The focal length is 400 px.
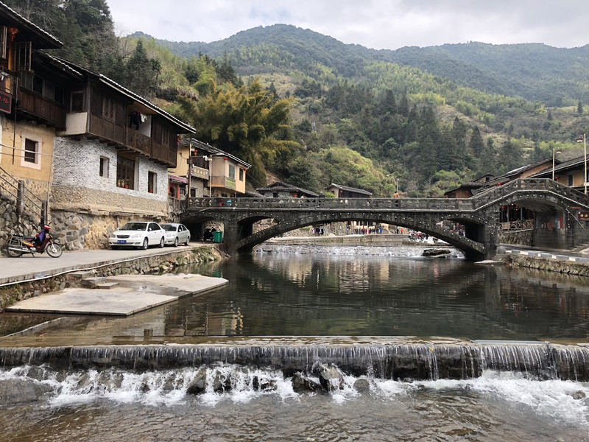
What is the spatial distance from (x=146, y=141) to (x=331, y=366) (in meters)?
25.4

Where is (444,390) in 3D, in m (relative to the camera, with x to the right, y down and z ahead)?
(3.42, 3.85, 9.03)

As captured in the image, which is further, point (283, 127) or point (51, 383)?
point (283, 127)

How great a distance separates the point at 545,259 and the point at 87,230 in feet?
104

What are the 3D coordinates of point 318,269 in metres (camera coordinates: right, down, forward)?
(1.86, 3.80, 30.72)

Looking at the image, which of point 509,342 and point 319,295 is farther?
point 319,295

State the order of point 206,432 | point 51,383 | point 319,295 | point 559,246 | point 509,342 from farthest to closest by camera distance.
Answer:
point 559,246
point 319,295
point 509,342
point 51,383
point 206,432

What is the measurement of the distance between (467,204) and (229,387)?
1313 inches

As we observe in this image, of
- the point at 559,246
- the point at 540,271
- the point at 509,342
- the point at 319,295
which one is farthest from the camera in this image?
the point at 559,246

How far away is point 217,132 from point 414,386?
167ft

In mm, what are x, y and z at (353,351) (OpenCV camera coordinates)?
(1423, 3158, 9625)

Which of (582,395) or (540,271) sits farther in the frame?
(540,271)

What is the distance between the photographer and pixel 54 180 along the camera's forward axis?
23.9 meters

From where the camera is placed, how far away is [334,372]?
30.0 feet

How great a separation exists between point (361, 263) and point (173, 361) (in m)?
29.3

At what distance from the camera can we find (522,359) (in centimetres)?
982

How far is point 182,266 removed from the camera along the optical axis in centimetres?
2764

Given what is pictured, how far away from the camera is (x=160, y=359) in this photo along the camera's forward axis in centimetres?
909

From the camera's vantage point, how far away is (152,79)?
213 ft

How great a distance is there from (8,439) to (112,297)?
23.3 ft

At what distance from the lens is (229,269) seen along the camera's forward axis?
2845cm

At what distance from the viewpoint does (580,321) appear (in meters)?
13.9

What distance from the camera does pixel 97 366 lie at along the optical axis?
8859 mm
